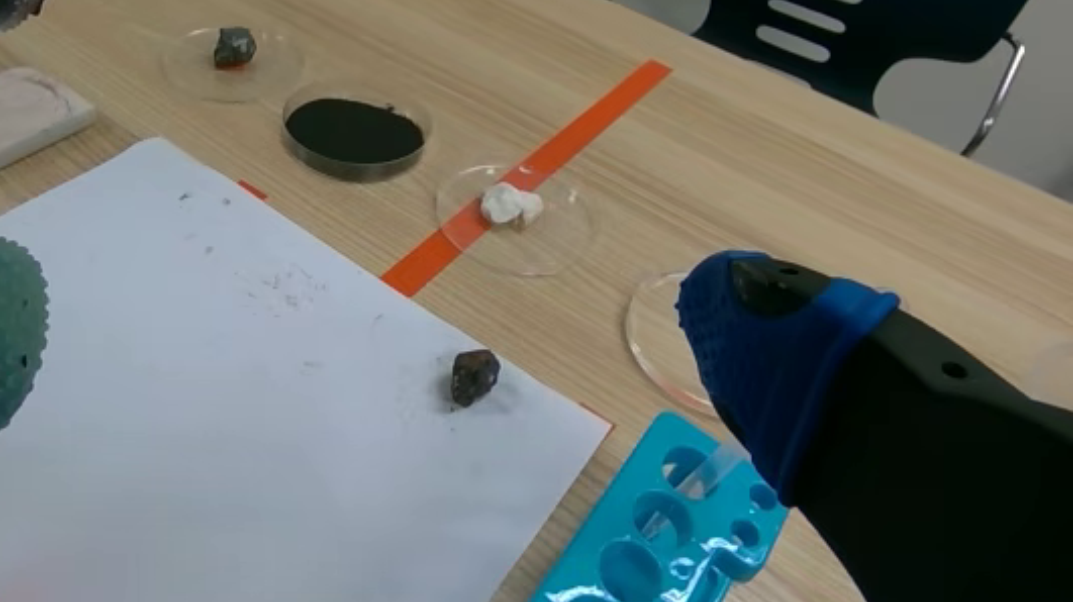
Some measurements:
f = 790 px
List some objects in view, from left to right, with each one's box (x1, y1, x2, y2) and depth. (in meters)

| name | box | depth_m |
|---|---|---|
| clear petri dish | [164, 24, 305, 103] | 0.522 |
| petri dish with black powder | [283, 87, 430, 182] | 0.473 |
| orange tape strip | [382, 61, 671, 297] | 0.414 |
| clear petri dish | [436, 164, 596, 277] | 0.448 |
| white rock | [481, 182, 544, 228] | 0.436 |
| clear petri dish | [624, 271, 715, 416] | 0.397 |

